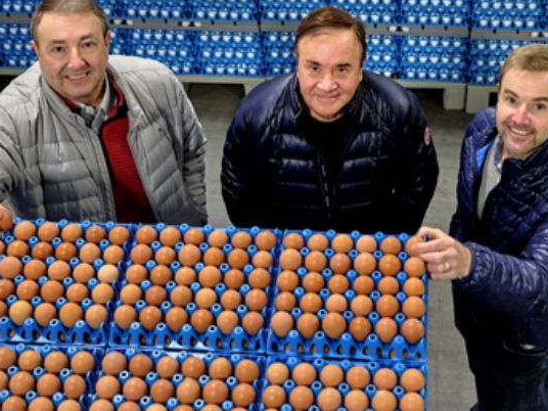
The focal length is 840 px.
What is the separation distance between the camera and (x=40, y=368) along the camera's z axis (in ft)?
9.83

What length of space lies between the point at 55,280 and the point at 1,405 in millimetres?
521

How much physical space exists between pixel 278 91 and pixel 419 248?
1.14 metres

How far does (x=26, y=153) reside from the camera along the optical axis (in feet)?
12.6

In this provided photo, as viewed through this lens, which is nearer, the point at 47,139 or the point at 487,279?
the point at 487,279

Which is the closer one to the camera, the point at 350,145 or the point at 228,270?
the point at 228,270

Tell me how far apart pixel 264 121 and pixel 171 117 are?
523mm

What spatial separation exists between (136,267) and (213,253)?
0.98 feet

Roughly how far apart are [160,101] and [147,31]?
10.4 ft

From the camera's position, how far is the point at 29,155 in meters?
3.84

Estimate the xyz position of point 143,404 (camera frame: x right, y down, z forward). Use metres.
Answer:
(-0.45, 0.68, 2.90)

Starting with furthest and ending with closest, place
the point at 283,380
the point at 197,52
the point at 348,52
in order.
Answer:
1. the point at 197,52
2. the point at 348,52
3. the point at 283,380

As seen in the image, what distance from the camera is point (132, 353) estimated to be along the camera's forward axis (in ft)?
9.91

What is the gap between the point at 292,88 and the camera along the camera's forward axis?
383cm

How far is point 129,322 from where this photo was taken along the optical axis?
3.09 metres

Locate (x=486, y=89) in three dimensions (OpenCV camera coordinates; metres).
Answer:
(1.79, -0.98, 7.05)

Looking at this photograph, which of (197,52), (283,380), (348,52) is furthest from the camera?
(197,52)

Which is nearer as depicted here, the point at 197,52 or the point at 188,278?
the point at 188,278

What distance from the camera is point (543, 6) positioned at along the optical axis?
6528 mm

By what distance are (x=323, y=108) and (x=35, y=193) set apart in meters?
1.42

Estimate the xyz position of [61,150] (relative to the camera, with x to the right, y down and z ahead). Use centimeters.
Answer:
(-97, -25, 385)

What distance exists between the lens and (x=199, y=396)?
2.92 m

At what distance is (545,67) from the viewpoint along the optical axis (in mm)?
3307
